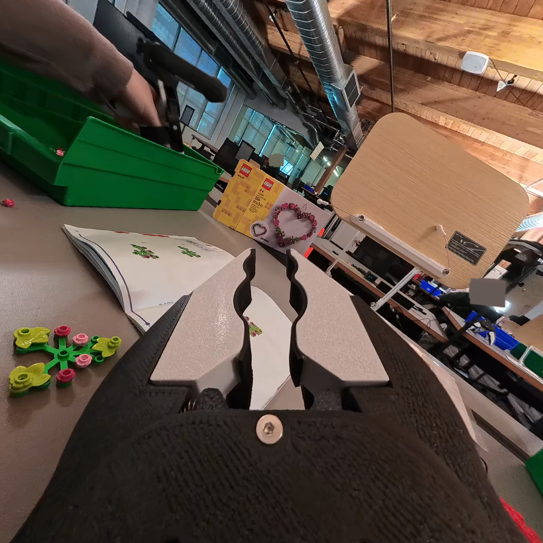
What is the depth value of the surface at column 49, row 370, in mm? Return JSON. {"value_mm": 125}
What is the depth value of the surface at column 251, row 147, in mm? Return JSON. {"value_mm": 3698}
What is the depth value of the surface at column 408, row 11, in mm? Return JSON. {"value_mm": 2716}
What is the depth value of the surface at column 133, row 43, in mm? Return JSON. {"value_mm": 4305}
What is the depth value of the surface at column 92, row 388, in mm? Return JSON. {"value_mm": 129}
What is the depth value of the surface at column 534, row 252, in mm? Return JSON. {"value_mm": 1211}
